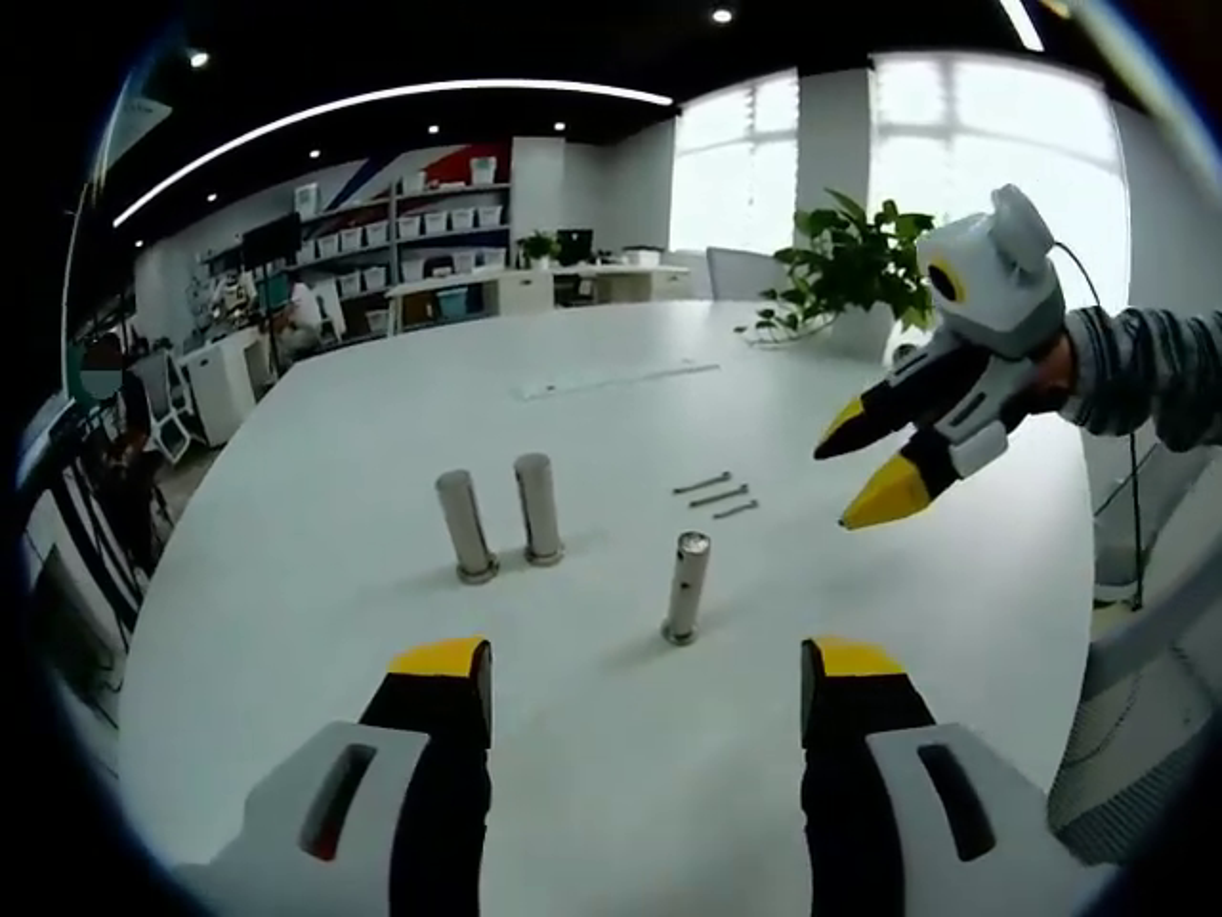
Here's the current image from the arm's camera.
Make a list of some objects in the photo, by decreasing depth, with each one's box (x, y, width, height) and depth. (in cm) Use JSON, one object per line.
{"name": "white storage bin", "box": [477, 204, 25, 23], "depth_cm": 403.7}
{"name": "white storage bin", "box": [401, 258, 25, 25], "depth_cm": 387.5}
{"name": "white storage bin", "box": [472, 157, 24, 28], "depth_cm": 371.8}
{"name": "white storage bin", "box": [424, 210, 23, 25], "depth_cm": 371.4}
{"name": "white storage bin", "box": [363, 266, 25, 26], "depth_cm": 367.5}
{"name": "white storage bin", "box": [395, 214, 27, 25], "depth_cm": 358.3}
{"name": "white storage bin", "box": [338, 271, 23, 27], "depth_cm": 354.5}
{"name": "white storage bin", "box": [365, 220, 23, 26], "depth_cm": 342.9}
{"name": "white storage bin", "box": [340, 227, 23, 25], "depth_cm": 330.7}
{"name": "green potted plant", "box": [517, 231, 42, 38], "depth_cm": 287.9}
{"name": "white office chair", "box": [706, 246, 81, 56], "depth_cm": 134.0}
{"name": "green potted plant", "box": [754, 189, 180, 168], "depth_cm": 65.3}
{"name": "silver metal cylinder", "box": [435, 470, 63, 115], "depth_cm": 21.1}
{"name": "silver metal cylinder", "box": [514, 453, 49, 112], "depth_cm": 20.2}
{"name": "silver metal cylinder", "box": [661, 531, 49, 115], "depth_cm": 18.2}

